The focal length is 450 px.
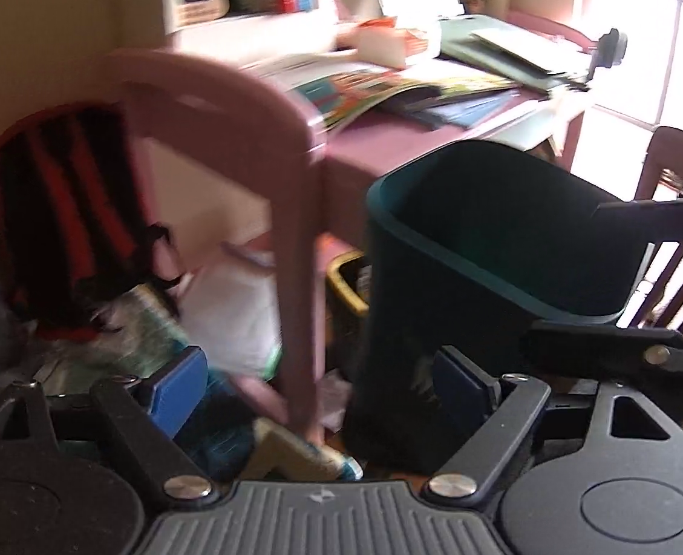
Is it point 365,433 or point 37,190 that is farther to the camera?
point 37,190

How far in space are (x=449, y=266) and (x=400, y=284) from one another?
58 millimetres

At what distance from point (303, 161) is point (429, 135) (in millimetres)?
144

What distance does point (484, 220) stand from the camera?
1.589 feet

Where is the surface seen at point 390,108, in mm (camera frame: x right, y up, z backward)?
(57, 192, -490)

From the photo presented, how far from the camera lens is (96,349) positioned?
0.654 metres

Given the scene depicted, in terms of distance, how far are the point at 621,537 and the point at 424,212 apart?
0.410m

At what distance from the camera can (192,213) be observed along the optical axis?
915mm

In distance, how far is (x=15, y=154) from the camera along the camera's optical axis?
53.6 cm

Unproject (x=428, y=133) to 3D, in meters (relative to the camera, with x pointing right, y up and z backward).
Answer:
(0.093, 0.150, -0.455)

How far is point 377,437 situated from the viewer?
0.480 metres

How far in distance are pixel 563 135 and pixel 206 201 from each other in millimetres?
1071

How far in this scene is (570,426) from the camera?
8.1cm

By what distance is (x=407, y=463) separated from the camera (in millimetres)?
475

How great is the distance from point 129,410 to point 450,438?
1.194 feet

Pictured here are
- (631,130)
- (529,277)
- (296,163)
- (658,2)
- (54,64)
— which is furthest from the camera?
(631,130)

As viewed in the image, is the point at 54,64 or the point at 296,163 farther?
the point at 54,64

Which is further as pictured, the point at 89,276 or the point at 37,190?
the point at 89,276

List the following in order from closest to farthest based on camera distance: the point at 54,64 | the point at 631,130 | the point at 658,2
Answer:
1. the point at 54,64
2. the point at 658,2
3. the point at 631,130

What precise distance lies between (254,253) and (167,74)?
0.547 metres

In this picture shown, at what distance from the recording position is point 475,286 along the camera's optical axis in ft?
0.911

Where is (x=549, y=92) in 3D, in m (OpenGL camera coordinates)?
(0.330, 0.283, -0.616)

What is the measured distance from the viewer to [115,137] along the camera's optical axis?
2.110 ft
